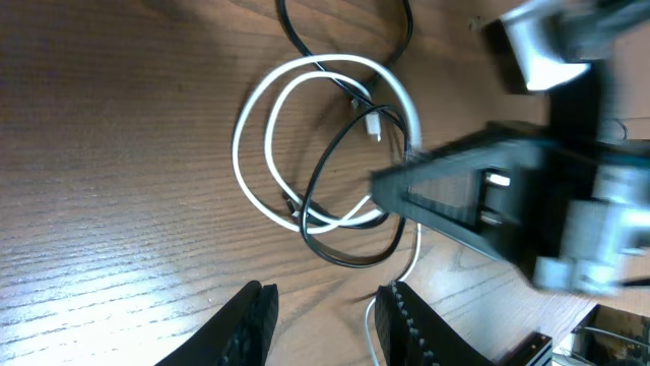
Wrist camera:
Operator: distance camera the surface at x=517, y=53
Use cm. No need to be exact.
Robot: 16 centimeters
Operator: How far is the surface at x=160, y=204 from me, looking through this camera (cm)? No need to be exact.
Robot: 18 centimeters
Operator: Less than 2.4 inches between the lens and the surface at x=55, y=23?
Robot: no
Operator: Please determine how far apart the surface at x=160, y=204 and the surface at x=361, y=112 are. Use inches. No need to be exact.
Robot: 6 inches
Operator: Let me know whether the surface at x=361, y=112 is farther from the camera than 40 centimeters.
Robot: no
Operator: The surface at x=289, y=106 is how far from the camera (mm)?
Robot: 222 millimeters
